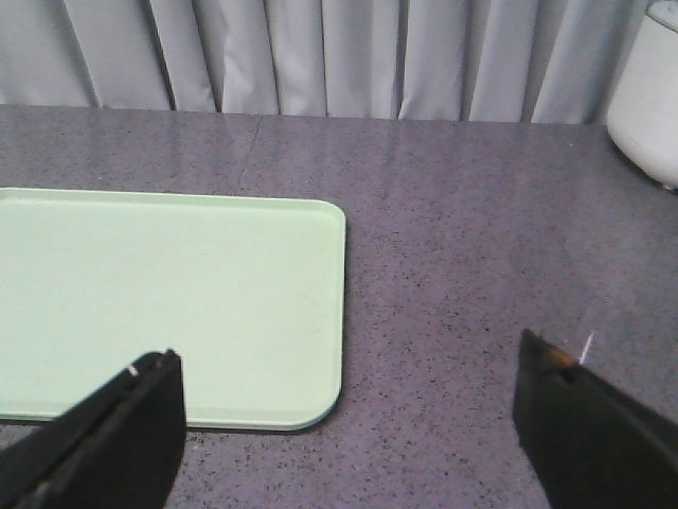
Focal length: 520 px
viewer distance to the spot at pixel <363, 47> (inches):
27
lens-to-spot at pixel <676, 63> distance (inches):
21
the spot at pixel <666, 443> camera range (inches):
3
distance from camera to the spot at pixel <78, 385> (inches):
14
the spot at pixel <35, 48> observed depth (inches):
28
